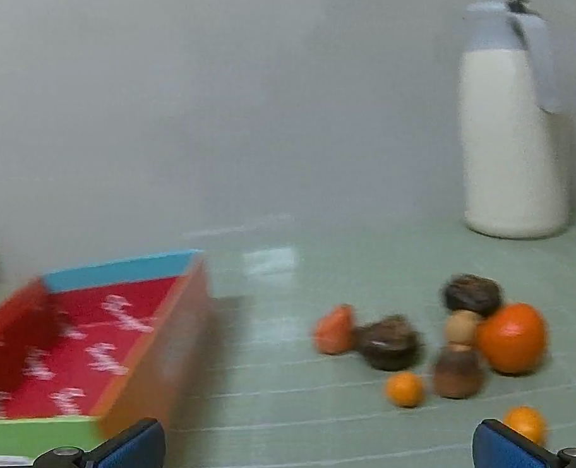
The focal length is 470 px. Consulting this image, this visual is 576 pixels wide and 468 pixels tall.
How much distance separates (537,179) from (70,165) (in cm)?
62.7

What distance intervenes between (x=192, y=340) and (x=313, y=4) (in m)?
0.464

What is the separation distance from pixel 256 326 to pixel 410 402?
16.8 centimetres

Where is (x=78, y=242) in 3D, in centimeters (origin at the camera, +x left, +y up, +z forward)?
(32.6, -0.5, 68.6)

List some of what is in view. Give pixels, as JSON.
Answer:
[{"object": "small orange fruit", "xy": [525, 423]}]

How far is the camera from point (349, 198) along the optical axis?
2.073 feet

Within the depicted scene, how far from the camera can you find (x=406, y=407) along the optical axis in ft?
0.798

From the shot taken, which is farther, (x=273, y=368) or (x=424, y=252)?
(x=424, y=252)

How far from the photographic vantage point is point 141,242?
0.676 meters

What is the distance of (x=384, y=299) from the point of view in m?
0.391

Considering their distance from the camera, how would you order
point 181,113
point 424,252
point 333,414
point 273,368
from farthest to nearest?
point 181,113 → point 424,252 → point 273,368 → point 333,414

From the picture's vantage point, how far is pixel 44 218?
2.240 ft

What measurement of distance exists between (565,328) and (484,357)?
0.078 m

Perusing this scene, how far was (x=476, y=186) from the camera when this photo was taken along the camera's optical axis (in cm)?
50.7

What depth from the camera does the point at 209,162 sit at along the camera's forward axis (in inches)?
25.15

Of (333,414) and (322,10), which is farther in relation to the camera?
(322,10)

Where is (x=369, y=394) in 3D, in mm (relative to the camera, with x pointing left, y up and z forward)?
(-48, -94, 265)

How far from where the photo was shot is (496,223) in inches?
19.45
